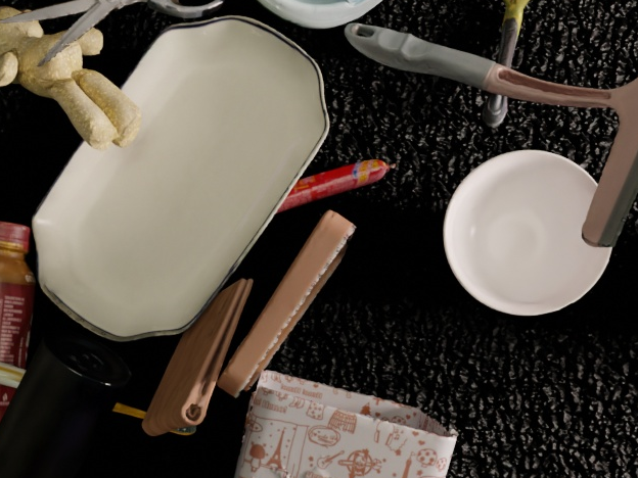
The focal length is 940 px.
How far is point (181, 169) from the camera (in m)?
0.703
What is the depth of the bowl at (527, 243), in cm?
69.7
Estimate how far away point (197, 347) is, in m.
0.676
